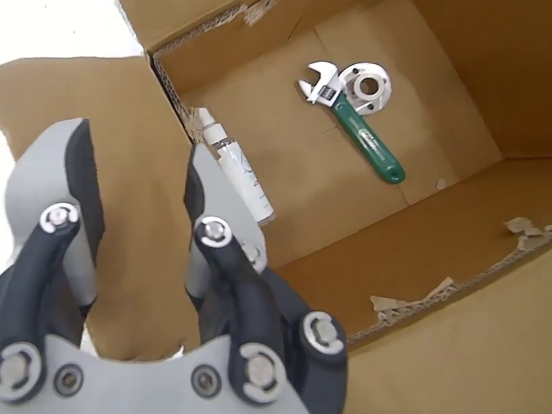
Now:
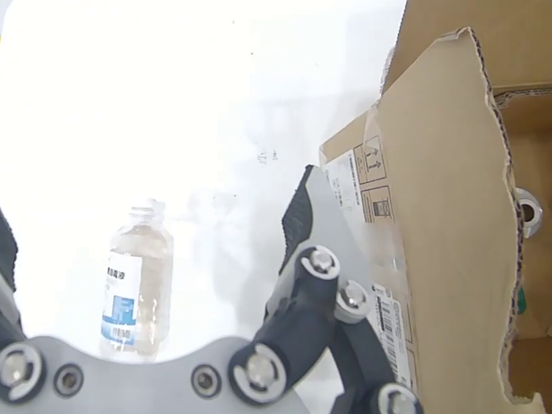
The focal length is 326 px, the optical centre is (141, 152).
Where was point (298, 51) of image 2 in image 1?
[113, 12]
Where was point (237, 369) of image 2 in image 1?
on the gripper
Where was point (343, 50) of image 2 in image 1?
out of view
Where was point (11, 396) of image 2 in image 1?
on the gripper
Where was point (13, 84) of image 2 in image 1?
out of view
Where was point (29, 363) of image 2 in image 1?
on the gripper
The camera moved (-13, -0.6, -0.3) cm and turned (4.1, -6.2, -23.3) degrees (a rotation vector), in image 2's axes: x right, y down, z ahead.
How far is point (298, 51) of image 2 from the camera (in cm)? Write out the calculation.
Match in image 1: (113, 12)
Lens distortion: small
Corrected for the turn = (113, 12) rotated by (-4.1, 6.2, 23.3) degrees = (199, 45)
Parallax in x = 199 - 298 = -99 px
Pixels from centre = 199 - 141 = 58 px
Depth = (focal length * move right - pixels from centre * move ahead) / parallax = (326 * (-13) - 58 * (-0.3)) / (-99) = (-4238 - (-17.4)) / (-99) = -4220.6 / (-99) = 42.6 cm
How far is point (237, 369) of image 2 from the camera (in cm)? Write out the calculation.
Match in image 1: it moves with the camera, so can't triangulate
Depth by eye ~ 5.8 cm
